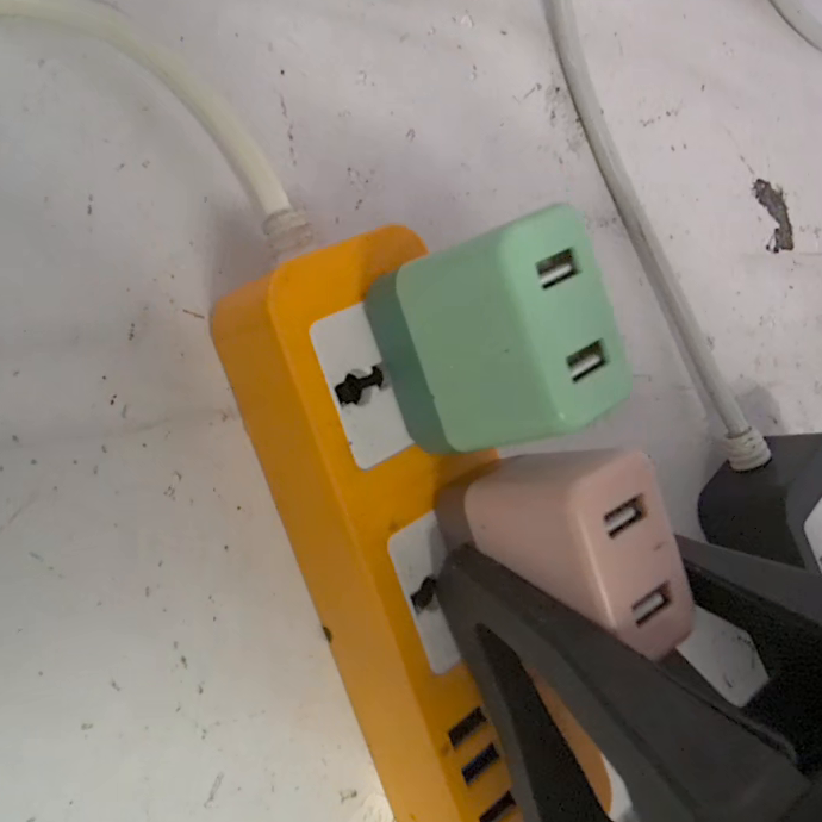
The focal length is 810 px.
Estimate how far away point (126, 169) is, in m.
0.195
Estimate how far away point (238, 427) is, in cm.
20.4
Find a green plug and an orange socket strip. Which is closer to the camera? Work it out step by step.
Green plug: at (490, 322), depth ≈ 15.5 cm
Orange socket strip: at (442, 768), depth ≈ 18.5 cm
Depths: 15.5 < 18.5
Closer: green plug
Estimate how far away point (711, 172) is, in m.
0.313
